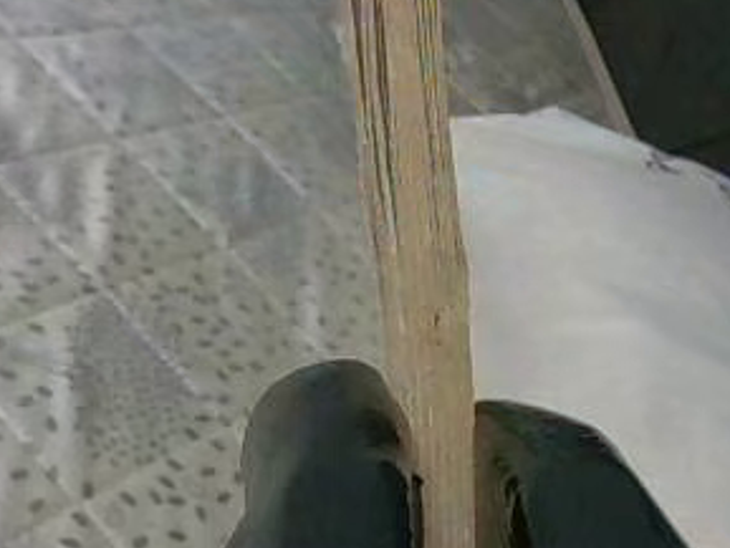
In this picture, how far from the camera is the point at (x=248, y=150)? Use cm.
70.9 cm
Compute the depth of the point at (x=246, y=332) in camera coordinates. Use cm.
58.9 cm
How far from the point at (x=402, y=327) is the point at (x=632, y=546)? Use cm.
3.7 cm
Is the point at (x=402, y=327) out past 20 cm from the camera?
no
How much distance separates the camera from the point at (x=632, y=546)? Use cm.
6.7 cm
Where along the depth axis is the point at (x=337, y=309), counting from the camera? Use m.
0.643 m
